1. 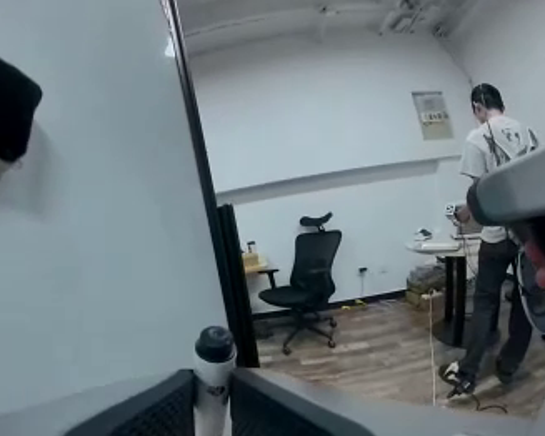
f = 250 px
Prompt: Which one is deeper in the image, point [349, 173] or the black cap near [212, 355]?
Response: Point [349, 173].

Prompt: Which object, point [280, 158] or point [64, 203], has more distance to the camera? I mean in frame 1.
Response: Point [280, 158].

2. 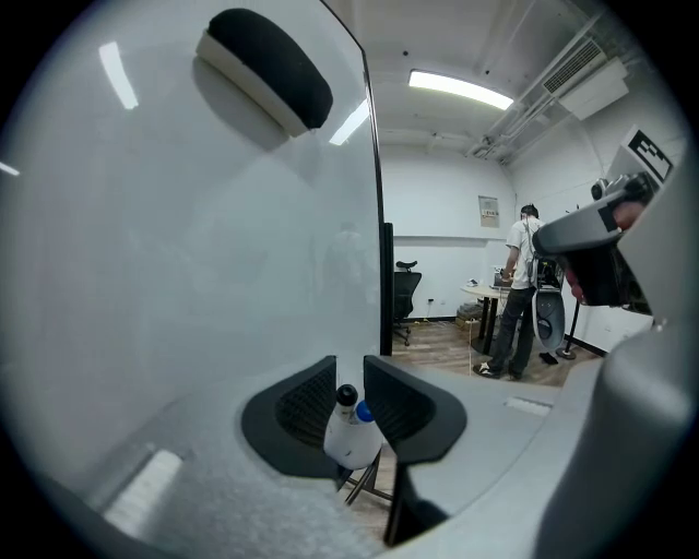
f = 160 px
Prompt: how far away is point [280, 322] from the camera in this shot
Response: About 0.118 meters.

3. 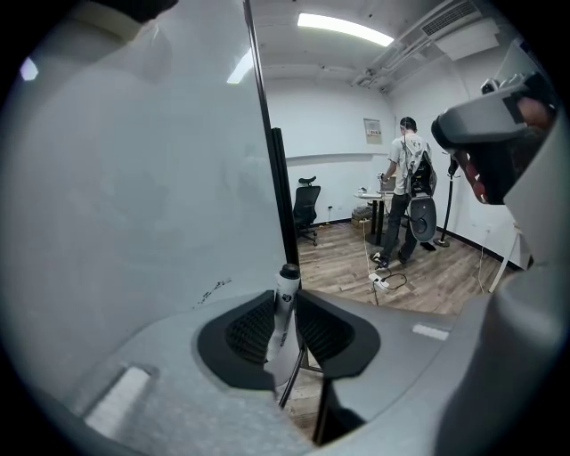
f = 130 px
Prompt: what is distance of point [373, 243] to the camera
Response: About 1.932 meters.

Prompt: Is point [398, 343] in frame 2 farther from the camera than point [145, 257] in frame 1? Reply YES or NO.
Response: YES.

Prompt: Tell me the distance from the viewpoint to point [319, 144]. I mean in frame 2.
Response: About 0.146 meters.

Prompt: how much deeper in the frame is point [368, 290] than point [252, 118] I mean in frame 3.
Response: About 1.046 meters.

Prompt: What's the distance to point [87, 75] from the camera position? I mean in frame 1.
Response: About 0.163 meters.

